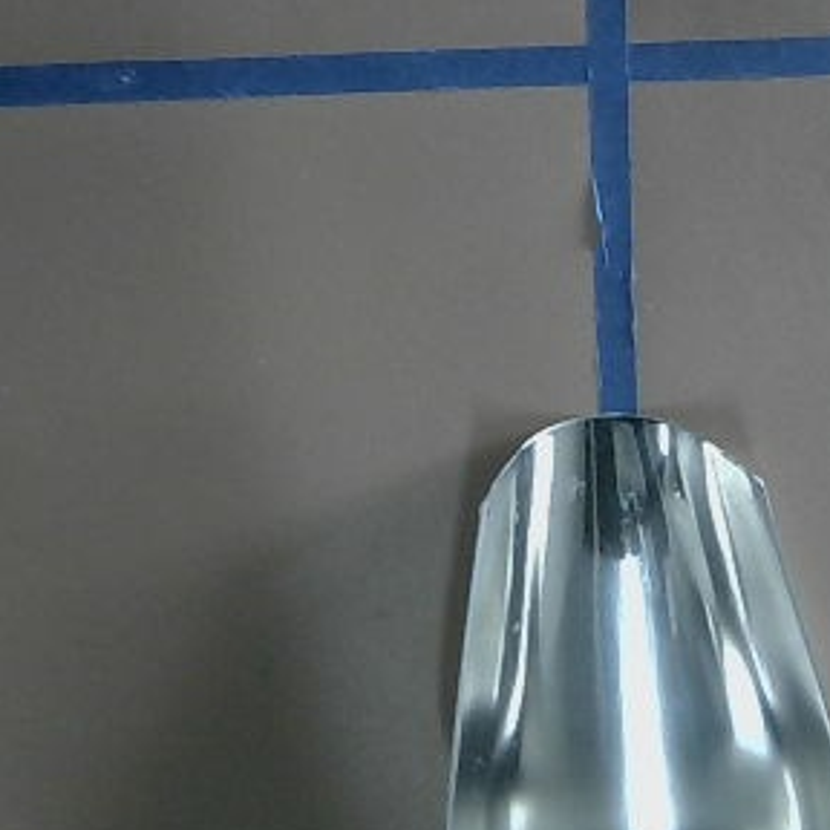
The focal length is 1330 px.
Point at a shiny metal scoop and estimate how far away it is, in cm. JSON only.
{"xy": [644, 788], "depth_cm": 32.4}
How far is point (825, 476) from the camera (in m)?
0.35
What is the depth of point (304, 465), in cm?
33.8
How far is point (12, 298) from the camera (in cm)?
32.9
